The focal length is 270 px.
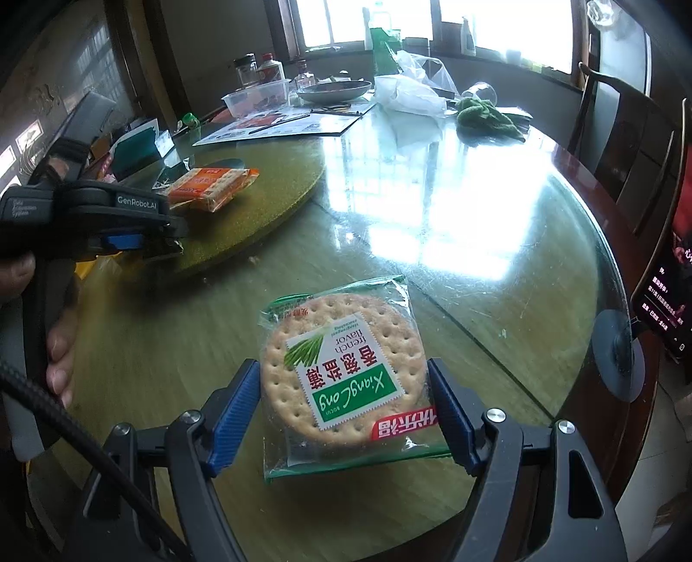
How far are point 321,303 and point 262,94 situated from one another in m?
0.615

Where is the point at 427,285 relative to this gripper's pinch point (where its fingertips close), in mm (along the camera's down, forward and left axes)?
(-42, 49, -57)

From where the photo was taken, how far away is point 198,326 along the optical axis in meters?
0.186

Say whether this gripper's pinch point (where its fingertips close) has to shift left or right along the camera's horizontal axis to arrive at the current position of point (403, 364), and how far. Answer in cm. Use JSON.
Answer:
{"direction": "right", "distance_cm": 2.4}

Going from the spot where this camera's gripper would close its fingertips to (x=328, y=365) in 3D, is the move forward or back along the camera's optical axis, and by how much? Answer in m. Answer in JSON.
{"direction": "back", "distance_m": 0.020}

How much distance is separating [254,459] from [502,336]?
168 millimetres

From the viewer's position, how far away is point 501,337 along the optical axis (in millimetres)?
147

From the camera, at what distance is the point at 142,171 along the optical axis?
43.0 cm

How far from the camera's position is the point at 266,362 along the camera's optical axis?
0.368 ft

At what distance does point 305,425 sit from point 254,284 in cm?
13.4

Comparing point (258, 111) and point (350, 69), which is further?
point (350, 69)

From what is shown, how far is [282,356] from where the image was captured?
114mm

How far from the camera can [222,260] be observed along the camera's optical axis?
21.2 centimetres

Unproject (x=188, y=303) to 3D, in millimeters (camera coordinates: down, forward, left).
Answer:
(9, 201, 132)

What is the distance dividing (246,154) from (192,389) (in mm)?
319

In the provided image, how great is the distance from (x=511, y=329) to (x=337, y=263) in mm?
136

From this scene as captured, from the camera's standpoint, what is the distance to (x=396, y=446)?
92mm

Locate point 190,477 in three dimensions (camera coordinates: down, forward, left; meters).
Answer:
(0.048, 0.048, 0.039)

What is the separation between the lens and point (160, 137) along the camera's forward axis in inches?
15.84

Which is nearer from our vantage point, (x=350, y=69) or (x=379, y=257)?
(x=379, y=257)

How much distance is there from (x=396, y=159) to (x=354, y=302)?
0.224 metres

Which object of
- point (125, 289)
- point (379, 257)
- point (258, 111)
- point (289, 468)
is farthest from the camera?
point (258, 111)

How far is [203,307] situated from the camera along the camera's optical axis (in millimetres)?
196

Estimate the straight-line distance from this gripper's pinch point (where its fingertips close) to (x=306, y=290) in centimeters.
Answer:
7.9

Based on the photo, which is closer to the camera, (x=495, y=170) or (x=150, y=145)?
(x=495, y=170)

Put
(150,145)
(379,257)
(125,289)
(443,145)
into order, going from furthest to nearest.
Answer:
(150,145)
(443,145)
(125,289)
(379,257)

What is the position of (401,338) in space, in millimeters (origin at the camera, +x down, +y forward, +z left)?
(20, 114, -25)
